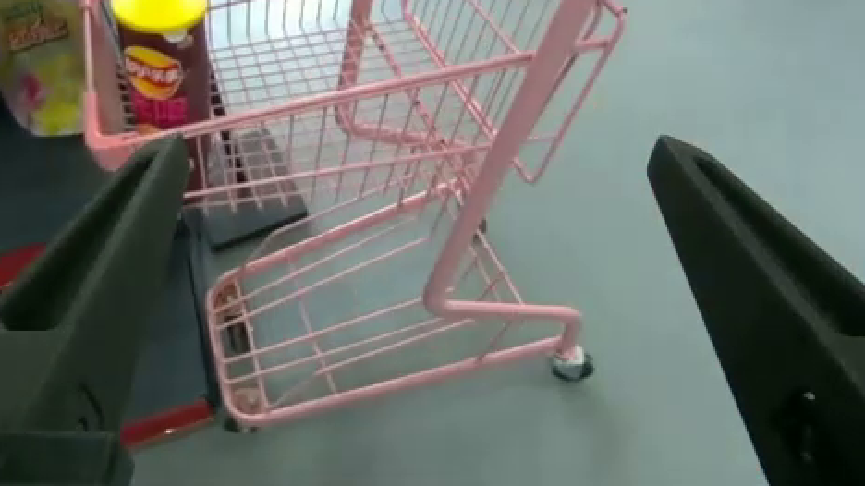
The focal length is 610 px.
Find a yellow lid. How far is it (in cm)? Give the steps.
Position in the image: (159, 6)
Opposite edges: (111, 5), (206, 5)
Size in pixels = 206 − 111 = 95 px
Actual size ≈ 6.9 cm
Depth = focal length × actual size / size in pixels = 610 × 6.9 / 95 = 44.3 cm
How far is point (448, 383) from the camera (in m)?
1.117
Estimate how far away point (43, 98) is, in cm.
75.7
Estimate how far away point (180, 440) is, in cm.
102.6
